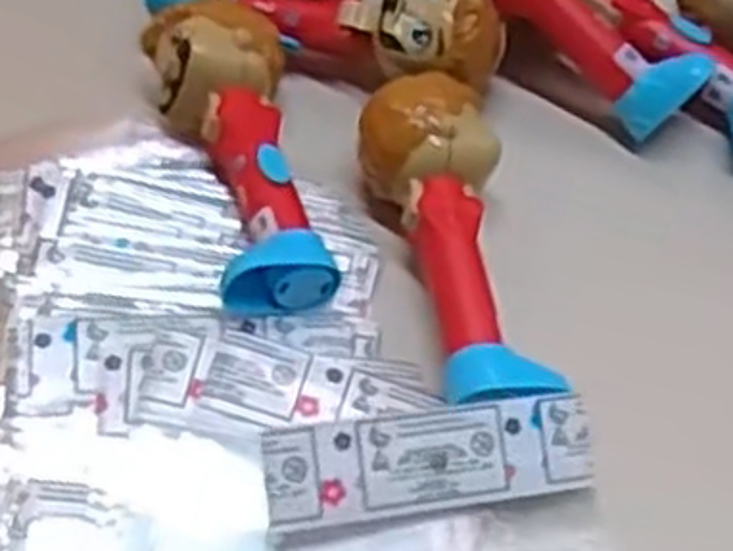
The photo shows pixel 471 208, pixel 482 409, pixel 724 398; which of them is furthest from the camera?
pixel 724 398

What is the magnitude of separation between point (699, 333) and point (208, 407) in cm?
19.0

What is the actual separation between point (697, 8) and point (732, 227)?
0.268 feet

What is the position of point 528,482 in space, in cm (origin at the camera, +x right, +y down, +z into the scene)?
(4.8, 6.2, 37.2)

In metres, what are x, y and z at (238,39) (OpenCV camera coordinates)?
(-0.043, -0.079, 0.436)

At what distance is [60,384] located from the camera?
1.248ft

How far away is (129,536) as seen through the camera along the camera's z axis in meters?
0.359

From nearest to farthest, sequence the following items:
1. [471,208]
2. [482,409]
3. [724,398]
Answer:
[482,409] → [471,208] → [724,398]

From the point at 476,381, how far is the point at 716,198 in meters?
0.136

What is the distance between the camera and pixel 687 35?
466 mm

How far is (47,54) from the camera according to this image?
0.485 metres

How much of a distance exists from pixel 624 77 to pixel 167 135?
0.163 metres

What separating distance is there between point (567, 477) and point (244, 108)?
0.163 metres

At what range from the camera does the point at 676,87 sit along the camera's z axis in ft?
1.449

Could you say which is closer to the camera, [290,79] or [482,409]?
[482,409]

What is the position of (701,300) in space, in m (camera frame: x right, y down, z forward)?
(0.123, 0.009, 0.461)

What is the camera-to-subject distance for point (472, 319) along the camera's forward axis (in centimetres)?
39.0

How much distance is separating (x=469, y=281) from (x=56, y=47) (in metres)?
0.194

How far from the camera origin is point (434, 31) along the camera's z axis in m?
0.441

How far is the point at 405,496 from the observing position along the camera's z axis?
1.184 feet

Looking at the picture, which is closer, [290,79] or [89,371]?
[89,371]

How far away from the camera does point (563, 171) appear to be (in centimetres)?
46.7

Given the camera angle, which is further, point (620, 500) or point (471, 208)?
point (620, 500)
